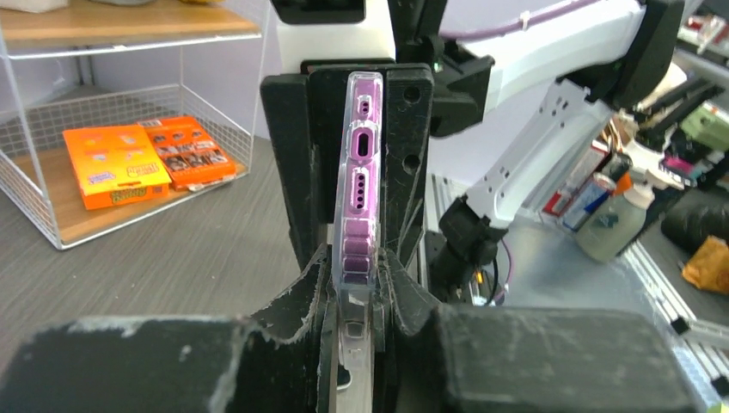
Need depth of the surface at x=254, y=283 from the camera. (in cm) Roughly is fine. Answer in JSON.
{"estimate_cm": 50}
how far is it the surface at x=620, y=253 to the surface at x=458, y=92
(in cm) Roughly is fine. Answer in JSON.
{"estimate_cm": 75}
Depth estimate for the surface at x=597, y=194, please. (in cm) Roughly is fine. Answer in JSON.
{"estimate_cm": 78}
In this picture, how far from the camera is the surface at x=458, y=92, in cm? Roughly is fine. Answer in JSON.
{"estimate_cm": 29}
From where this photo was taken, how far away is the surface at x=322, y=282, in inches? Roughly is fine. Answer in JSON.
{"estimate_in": 4}
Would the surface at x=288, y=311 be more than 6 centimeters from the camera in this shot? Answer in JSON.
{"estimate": true}
